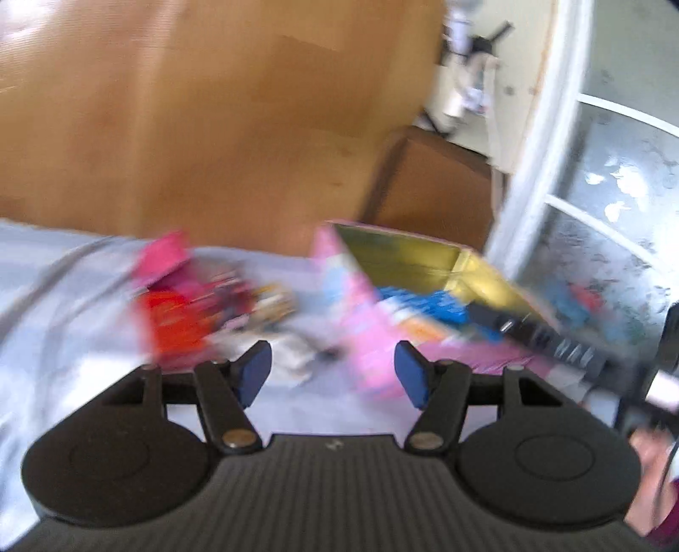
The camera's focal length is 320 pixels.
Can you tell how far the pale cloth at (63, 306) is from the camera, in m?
Approx. 0.233m.
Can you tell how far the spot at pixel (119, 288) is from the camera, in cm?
Approx. 29.5cm.
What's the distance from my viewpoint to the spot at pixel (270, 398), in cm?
Approx. 23.8cm.
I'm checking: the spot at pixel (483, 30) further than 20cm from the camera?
Yes.
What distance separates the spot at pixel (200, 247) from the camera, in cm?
Approx. 45.6cm.
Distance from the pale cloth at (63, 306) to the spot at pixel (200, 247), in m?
Approx. 0.244m.
